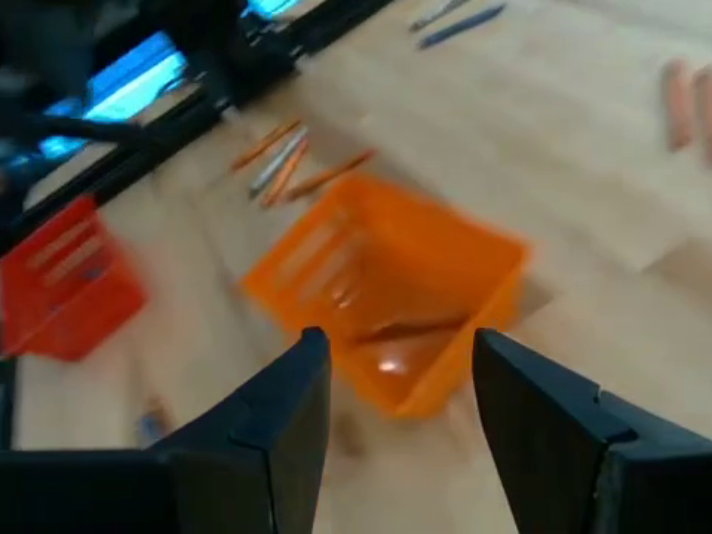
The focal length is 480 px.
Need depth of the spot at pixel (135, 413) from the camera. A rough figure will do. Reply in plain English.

About 37 centimeters.

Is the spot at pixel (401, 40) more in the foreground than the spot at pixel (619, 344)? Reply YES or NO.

NO

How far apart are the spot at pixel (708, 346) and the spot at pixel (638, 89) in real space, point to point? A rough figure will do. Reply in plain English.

It's about 21 centimeters.

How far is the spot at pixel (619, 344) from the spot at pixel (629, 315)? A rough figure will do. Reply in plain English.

Straight line: 2 centimeters.

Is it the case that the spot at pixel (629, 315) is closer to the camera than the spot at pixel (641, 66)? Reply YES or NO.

YES

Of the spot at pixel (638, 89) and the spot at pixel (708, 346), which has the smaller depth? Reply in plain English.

The nearer one is the spot at pixel (708, 346).

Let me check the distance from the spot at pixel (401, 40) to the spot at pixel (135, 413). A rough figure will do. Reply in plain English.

It comes to 45 centimeters.

